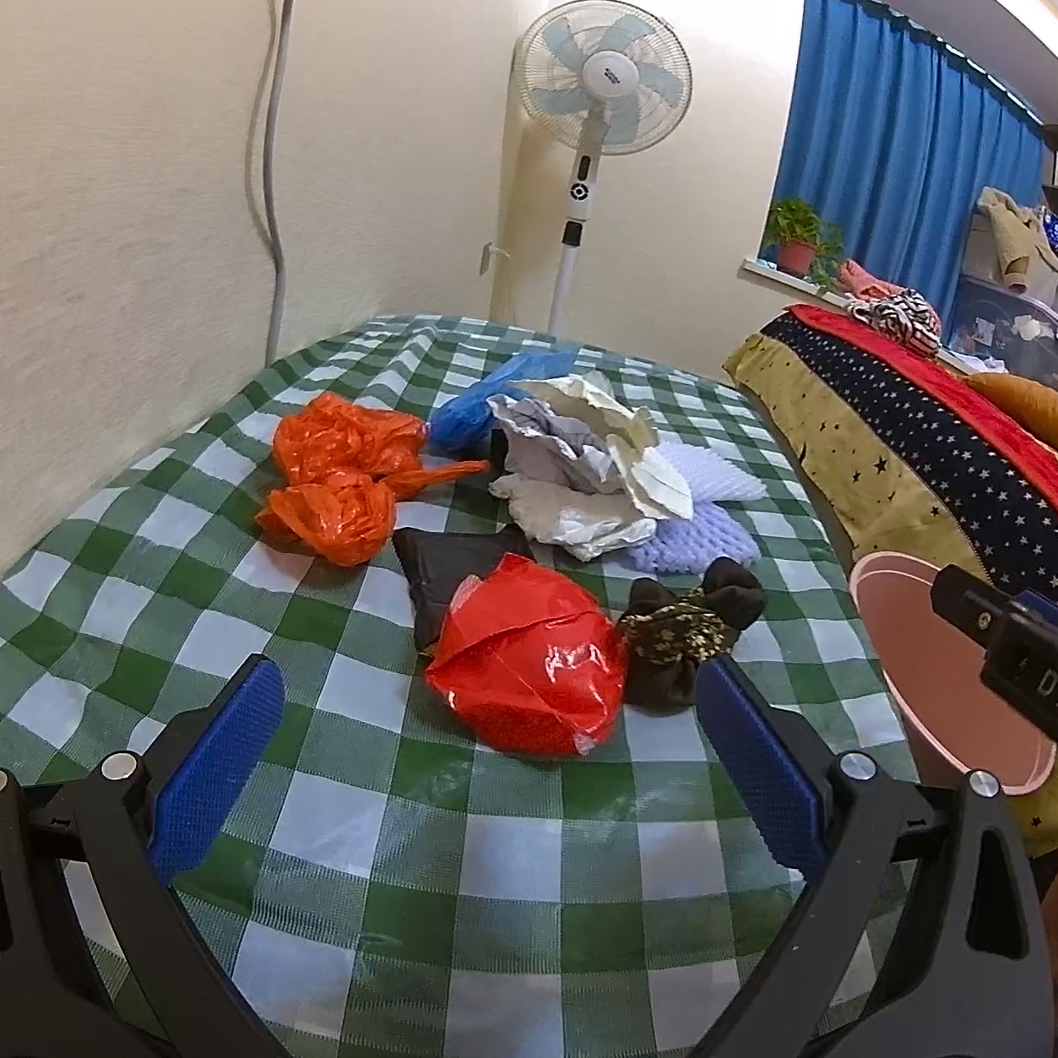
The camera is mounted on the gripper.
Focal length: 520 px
The red plastic bag at pixel 526,662 has a width of 72 millimeters.
The red plastic bag at pixel 526,662 and the dark patterned cloth at pixel 686,637 sit about 67 millimeters from each other.
The green checked tablecloth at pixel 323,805 and the blue bag at pixel 475,409 sit about 238 millimeters from each other.
Looking through the camera, the red plastic bag at pixel 526,662 is about 183 millimeters away.
When the dark patterned cloth and the blue bag at pixel 475,409 are compared by camera distance, the farther is the blue bag.
